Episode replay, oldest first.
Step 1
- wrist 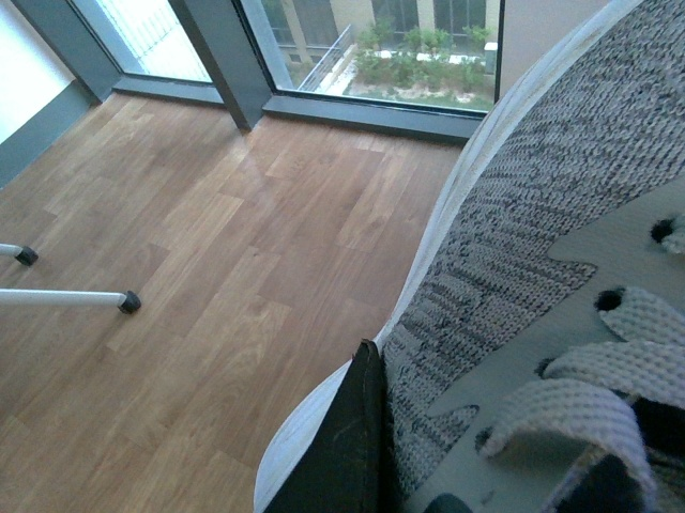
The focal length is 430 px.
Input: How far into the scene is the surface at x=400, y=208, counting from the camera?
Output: 1009 mm
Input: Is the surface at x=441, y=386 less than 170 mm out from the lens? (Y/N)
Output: Y
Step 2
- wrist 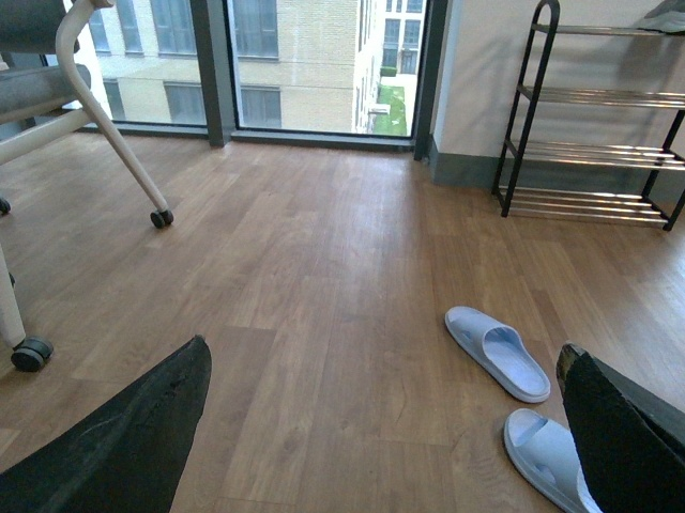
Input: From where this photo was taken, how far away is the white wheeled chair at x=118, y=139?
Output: 1005 mm
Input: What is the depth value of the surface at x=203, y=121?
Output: 1995 mm
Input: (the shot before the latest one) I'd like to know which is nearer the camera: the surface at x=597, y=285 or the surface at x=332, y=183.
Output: The surface at x=597, y=285
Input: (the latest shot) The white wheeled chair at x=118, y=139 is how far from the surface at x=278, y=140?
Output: 939 mm
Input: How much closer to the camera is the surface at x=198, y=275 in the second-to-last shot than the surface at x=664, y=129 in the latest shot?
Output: 284 mm
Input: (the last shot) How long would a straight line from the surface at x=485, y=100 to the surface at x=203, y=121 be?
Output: 1288 mm
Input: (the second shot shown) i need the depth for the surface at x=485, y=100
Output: 1346 mm
